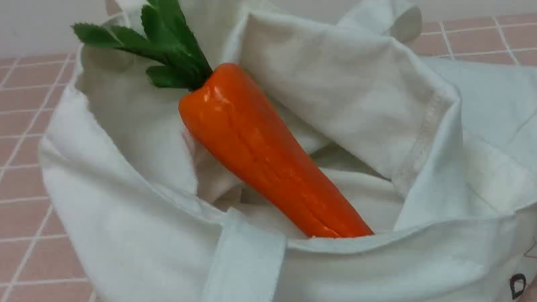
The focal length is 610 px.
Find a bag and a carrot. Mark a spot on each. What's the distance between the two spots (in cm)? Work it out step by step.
Bag: at (440, 138), depth ≈ 27.8 cm
Carrot: at (228, 112), depth ≈ 27.3 cm
Difference across the image ≈ 9.7 cm
Depth difference = 27.8 - 27.3 = 0.5 cm
Straight-line distance = √(difference across the image² + depth difference²) = √(9.7² + 0.5²) = 9.7 cm
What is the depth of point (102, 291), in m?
0.249
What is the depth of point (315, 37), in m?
0.310
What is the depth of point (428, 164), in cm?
27.3
